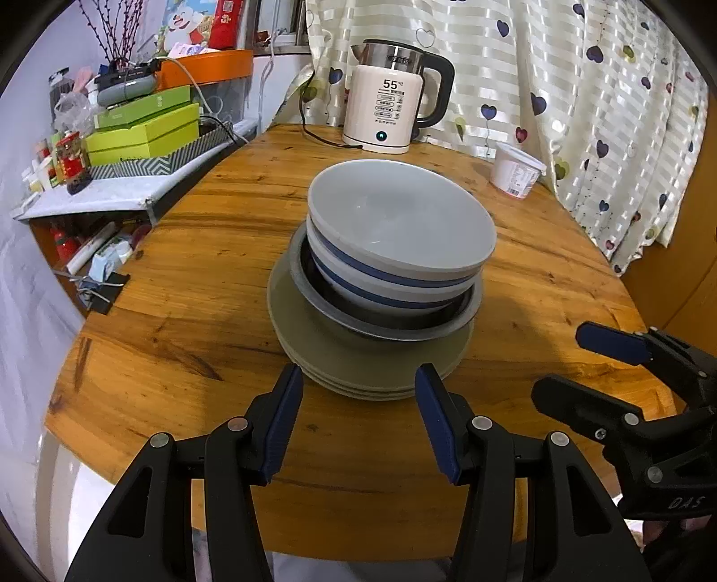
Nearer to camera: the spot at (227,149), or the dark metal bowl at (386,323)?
the dark metal bowl at (386,323)
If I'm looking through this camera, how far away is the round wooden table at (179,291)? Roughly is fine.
210 millimetres
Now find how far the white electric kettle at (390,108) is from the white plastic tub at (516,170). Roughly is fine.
268 millimetres
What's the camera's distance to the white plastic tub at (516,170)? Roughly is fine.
424 millimetres
